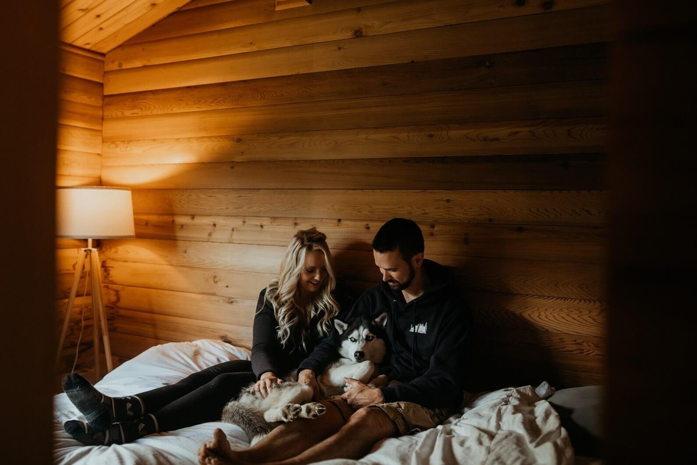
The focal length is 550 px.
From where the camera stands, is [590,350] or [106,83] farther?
[106,83]

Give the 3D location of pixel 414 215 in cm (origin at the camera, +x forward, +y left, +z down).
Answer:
(249, -29, -7)

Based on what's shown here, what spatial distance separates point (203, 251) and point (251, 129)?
2.40 ft

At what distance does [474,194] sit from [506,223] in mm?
183

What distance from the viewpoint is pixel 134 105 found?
329cm

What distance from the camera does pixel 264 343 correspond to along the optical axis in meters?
2.32

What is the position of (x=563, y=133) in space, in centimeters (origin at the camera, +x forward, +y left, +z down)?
(220, -83, -38)

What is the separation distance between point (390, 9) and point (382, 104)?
1.40 feet

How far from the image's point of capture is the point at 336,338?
7.56 feet

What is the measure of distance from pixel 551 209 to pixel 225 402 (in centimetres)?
147

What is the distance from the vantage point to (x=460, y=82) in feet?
7.88

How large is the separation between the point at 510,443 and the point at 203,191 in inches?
83.6

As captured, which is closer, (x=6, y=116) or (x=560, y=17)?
(x=6, y=116)

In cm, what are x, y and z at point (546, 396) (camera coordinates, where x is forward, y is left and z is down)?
(200, -70, 59)

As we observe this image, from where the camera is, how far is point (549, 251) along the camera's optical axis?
2.23 m

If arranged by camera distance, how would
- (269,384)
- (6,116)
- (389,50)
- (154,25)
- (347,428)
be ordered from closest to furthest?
(6,116), (347,428), (269,384), (389,50), (154,25)

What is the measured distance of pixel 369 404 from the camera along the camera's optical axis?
1853mm

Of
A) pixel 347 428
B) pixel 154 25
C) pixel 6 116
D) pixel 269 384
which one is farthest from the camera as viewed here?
pixel 154 25

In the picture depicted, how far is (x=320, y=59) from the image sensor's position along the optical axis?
271 centimetres

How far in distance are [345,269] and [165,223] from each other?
1.20 meters

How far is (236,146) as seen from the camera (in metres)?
2.94

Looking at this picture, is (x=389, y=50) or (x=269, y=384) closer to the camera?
(x=269, y=384)

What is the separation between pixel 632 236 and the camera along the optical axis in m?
0.39
